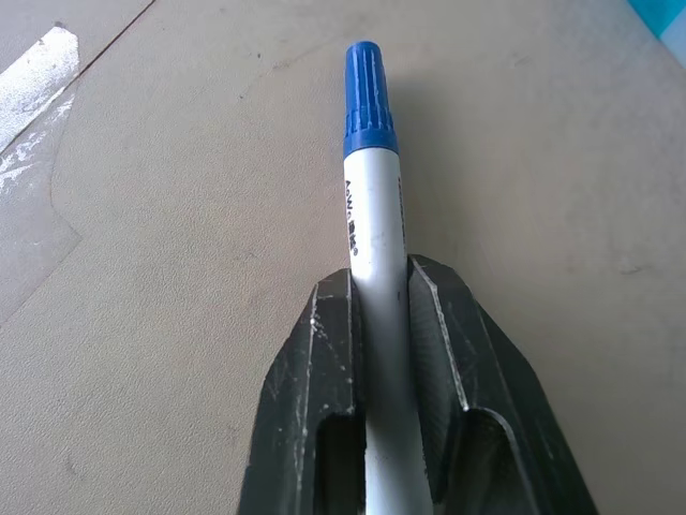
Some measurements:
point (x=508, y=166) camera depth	11.4cm.
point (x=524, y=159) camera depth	11.4cm.
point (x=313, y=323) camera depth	7.1cm.
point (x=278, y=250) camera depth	11.0cm.
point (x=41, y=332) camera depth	10.8cm.
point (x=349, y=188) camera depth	10.0cm.
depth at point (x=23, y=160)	13.4cm.
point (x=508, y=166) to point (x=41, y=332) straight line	13.1cm.
